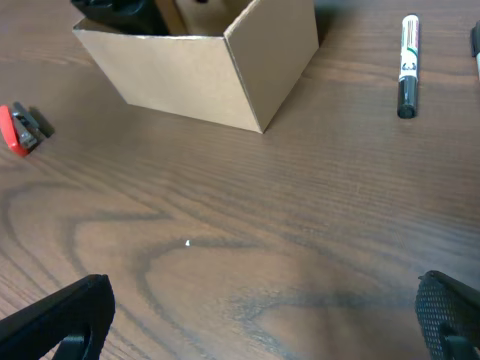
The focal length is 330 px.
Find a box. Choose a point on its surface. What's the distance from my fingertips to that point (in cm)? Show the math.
Where the fingertips would meet: at (260, 297), depth ≈ 9.5 cm
Box: at (218, 78), depth ≈ 25.9 cm
Ahead = object depth − fingertip depth = 25.9 − 9.5 = 16.4 cm
Right of the fingertips ≈ -3.4 cm
Down from the fingertips ≈ -11.5 cm
Distance = √(ahead² + right² + down²) = √(16.4² + (-3.4)² + (-11.5)²) = 20.3 cm
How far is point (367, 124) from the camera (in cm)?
27.2
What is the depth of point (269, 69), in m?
0.278
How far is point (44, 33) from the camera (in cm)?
61.7
